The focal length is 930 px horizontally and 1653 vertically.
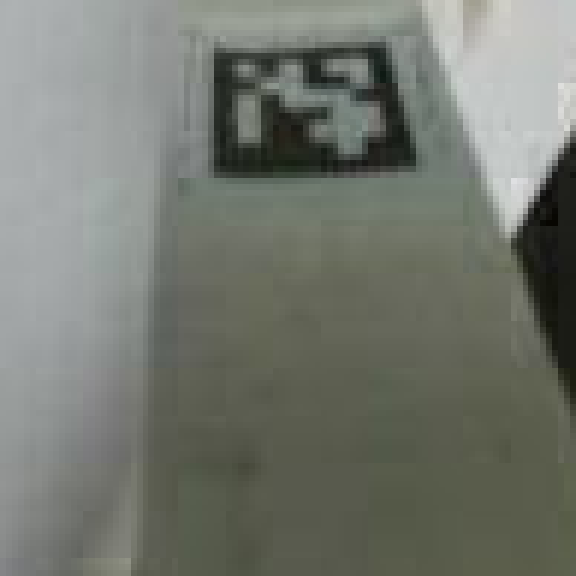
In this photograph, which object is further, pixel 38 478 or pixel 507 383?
pixel 38 478

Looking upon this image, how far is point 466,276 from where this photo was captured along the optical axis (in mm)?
82

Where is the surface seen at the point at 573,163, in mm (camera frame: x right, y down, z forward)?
(60, -15, 197)

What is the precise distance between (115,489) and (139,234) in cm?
3.3

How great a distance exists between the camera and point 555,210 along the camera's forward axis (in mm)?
199

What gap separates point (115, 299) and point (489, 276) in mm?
119

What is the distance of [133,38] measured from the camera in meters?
0.175

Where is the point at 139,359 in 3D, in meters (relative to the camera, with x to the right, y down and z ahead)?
(-0.030, 0.008, 0.192)

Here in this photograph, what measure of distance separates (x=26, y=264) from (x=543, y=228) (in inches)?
4.22

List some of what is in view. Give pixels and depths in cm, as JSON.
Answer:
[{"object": "leg", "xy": [353, 406], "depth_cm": 7.2}]

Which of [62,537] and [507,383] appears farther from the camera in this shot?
[62,537]

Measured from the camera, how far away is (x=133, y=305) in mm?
189

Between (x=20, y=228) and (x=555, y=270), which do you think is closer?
(x=20, y=228)

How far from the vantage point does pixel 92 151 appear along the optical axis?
7.09 inches

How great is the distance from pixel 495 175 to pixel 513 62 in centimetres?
1.2

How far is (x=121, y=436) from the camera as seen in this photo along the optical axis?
196mm

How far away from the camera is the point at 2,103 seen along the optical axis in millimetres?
176

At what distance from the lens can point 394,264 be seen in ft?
0.272
